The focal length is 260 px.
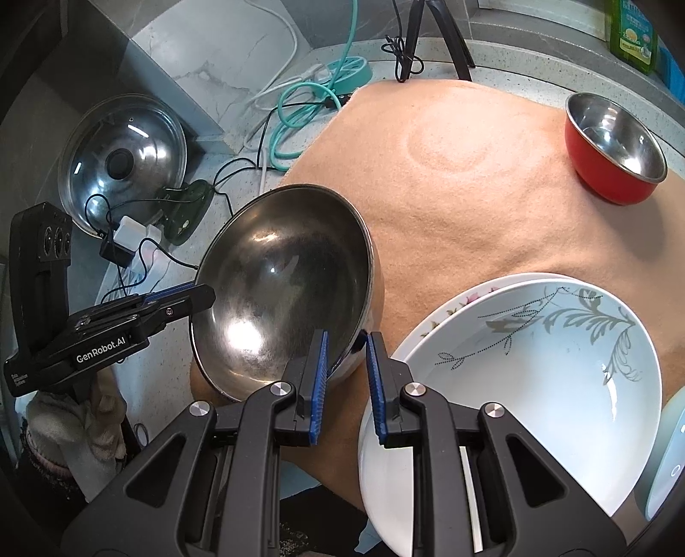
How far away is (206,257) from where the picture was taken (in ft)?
0.62

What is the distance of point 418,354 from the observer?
120 mm

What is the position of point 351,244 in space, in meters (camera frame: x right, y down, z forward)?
(0.005, -0.017, 0.165)

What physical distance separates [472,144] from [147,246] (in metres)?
0.49

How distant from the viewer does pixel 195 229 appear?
1.278ft

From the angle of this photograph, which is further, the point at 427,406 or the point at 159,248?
the point at 159,248

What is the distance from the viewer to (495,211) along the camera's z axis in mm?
177

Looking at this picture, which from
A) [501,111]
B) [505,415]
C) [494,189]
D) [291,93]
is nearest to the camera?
[505,415]

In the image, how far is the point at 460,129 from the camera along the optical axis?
21.7 centimetres

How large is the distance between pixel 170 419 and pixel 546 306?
1.413ft

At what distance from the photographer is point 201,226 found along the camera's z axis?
38.6cm

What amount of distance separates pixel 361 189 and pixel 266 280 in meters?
0.12

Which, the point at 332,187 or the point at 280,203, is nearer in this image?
the point at 280,203

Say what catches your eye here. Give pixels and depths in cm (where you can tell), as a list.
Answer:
- red bowl [616,150]
- stacked white plates [535,364]: 11.5 cm

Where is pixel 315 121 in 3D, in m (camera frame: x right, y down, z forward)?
(-0.045, -0.236, 0.370)

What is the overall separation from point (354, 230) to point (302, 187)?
4.9cm

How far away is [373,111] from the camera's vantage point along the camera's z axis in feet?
0.89

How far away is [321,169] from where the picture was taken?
26.4 centimetres
